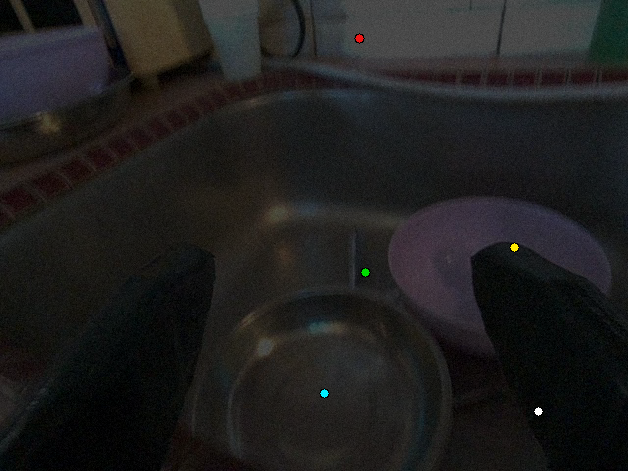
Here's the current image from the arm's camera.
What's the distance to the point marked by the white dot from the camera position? 0.075 m.
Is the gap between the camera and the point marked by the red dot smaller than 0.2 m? Nope.
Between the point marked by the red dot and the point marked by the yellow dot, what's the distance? 0.373 m.
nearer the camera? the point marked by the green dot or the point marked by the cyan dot The point marked by the cyan dot.
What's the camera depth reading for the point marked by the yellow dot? 0.093 m.
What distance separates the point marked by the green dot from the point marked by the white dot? 0.268 m.
